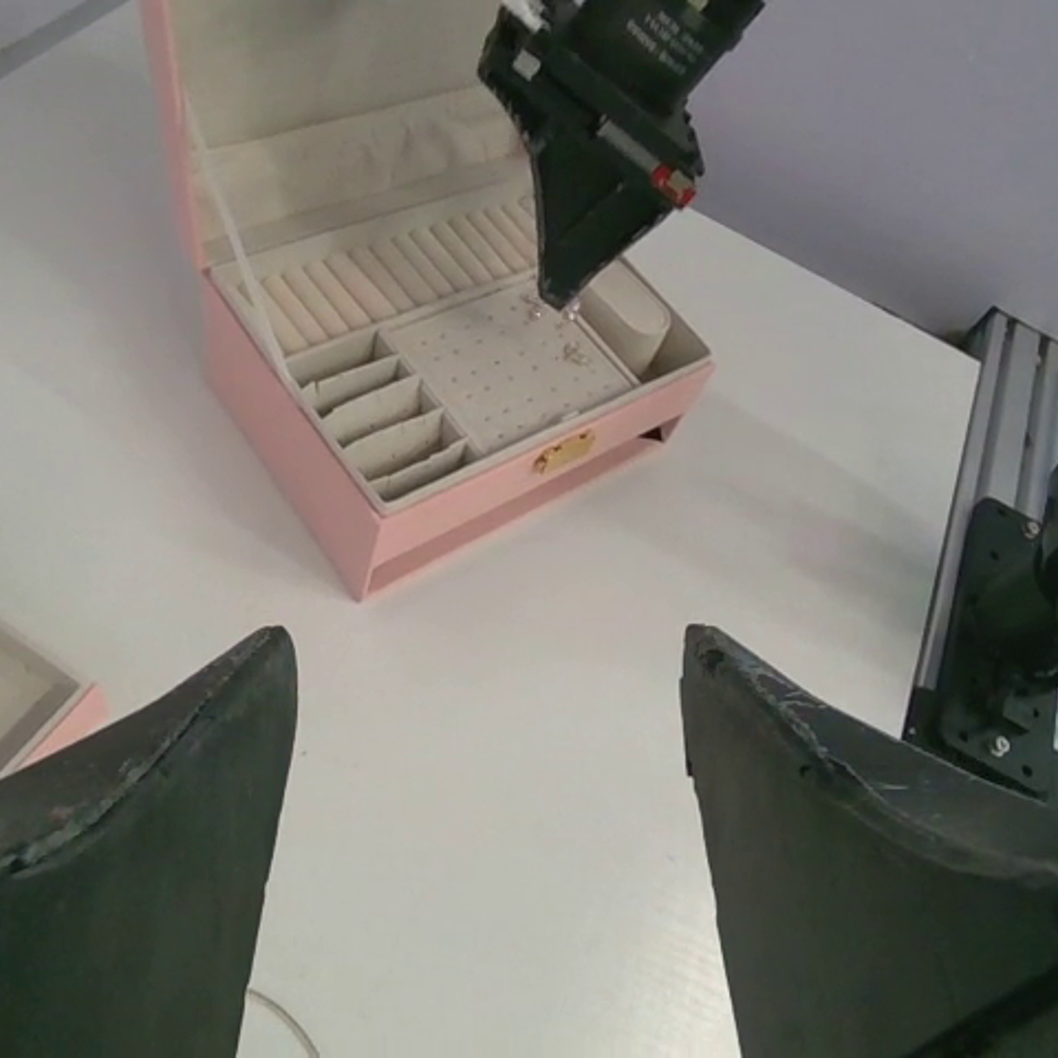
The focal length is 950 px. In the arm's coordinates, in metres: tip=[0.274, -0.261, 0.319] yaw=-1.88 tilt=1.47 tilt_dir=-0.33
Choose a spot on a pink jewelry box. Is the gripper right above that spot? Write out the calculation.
Pink jewelry box: at (430, 402)
Where the gripper would land: (333, 969)
Offset right in the picture ≈ 0.020 m
Offset up in the picture ≈ 0.251 m
Picture right, in the arm's axes = (cos(yaw), sin(yaw)) = (cos(-1.88), sin(-1.88)) = (-0.304, -0.953)
Picture up, in the arm's axes = (-sin(yaw), cos(yaw)) = (0.953, -0.304)
Move = offset right × picture right + offset up × picture up = 0.020 × (-0.304, -0.953) + 0.251 × (0.953, -0.304) = (0.233, -0.095) m
Goal = tip + move = (0.274, -0.261) + (0.233, -0.095) = (0.507, -0.356) m
Length of the move = √(0.233² + (-0.095)²) = 0.252 m
Lined up (within 0.02 m)? 0.252 ≥ 0.02, so no
